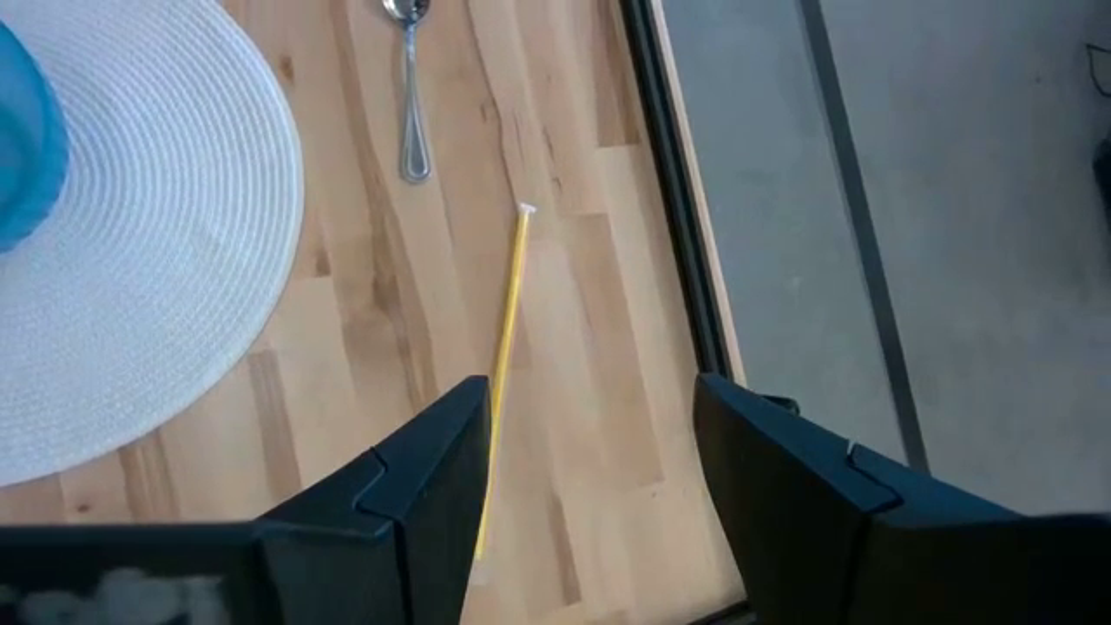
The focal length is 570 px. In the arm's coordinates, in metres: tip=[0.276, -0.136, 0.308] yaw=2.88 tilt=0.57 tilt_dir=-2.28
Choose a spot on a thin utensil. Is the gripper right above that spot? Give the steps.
Thin utensil: at (414, 176)
Going straight down, the gripper lands at: (451, 397)
Offset right in the image ≈ -0.033 m
Offset up in the image ≈ 0.163 m
Image right, in the arm's axes = (cos(yaw), sin(yaw)) = (cos(2.88), sin(2.88)) = (-0.966, 0.259)
Image up, in the arm's axes = (-sin(yaw), cos(yaw)) = (-0.259, -0.966)
Move = offset right × image right + offset up × image up = -0.033 × (-0.966, 0.259) + 0.163 × (-0.259, -0.966) = (-0.010, -0.166) m
Goal = tip + move = (0.276, -0.136) + (-0.010, -0.166) = (0.266, -0.302) m
Length of the move = √((-0.010)² + (-0.166)²) = 0.166 m
Lined up (within 0.02 m)? 0.166 ≥ 0.02, so no
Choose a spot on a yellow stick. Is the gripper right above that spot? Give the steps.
Yellow stick: at (526, 209)
Going straight down, the gripper lands at: (451, 397)
Offset right in the image ≈ 0.054 m
Offset up in the image ≈ 0.147 m
Image right, in the arm's axes = (cos(yaw), sin(yaw)) = (cos(2.88), sin(2.88)) = (-0.966, 0.259)
Image up, in the arm's axes = (-sin(yaw), cos(yaw)) = (-0.259, -0.966)
Move = offset right × image right + offset up × image up = 0.054 × (-0.966, 0.259) + 0.147 × (-0.259, -0.966) = (-0.090, -0.128) m
Goal = tip + move = (0.276, -0.136) + (-0.090, -0.128) = (0.186, -0.264) m
Length of the move = √((-0.090)² + (-0.128)²) = 0.156 m
Lined up (within 0.02 m)? 0.156 ≥ 0.02, so no
